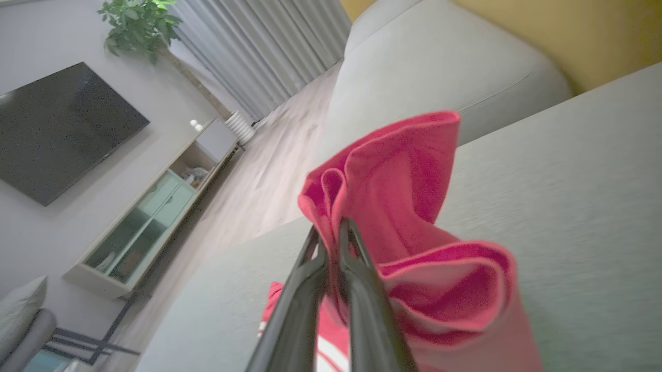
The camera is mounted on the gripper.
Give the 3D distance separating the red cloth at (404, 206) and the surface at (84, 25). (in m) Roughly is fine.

around 3.7 metres

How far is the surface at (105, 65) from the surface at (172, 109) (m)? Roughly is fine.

around 0.7 metres

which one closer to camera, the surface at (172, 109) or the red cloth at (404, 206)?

the red cloth at (404, 206)

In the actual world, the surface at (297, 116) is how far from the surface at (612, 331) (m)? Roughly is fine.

around 2.8 metres

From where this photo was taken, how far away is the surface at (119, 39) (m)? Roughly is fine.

around 2.4 metres

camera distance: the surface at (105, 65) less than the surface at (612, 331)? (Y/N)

N

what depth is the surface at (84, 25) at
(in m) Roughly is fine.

around 2.3 metres

